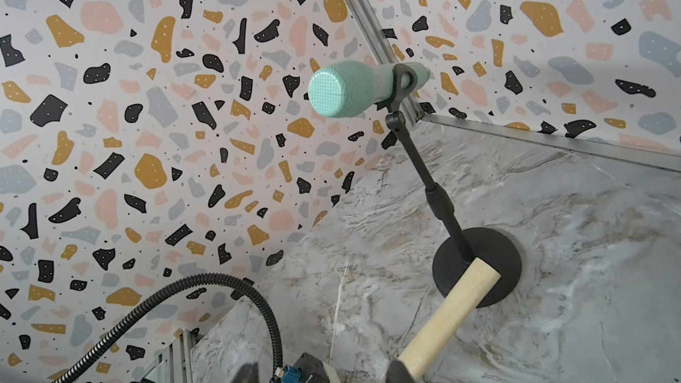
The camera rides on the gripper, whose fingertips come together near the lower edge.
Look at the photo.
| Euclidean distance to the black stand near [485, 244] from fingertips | 0.447m |
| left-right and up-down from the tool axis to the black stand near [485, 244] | right 0.223m, down 0.197m |
